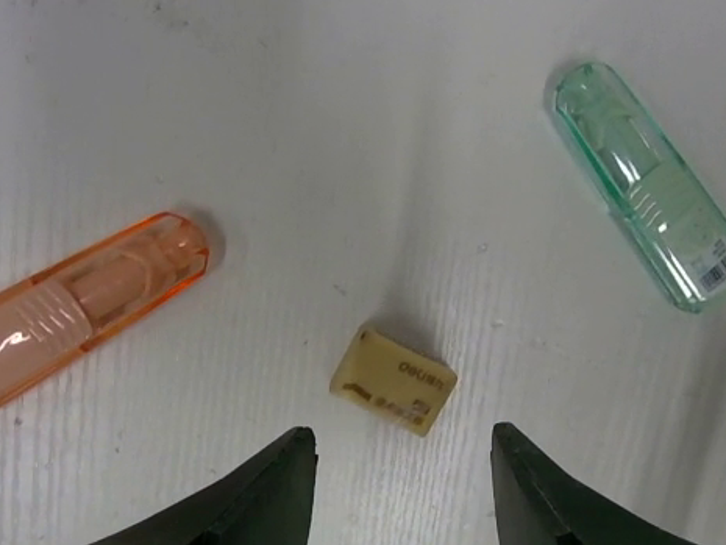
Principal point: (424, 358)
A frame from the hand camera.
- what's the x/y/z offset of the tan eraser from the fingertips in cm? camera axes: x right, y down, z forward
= (-0.4, -1.3, 3.4)
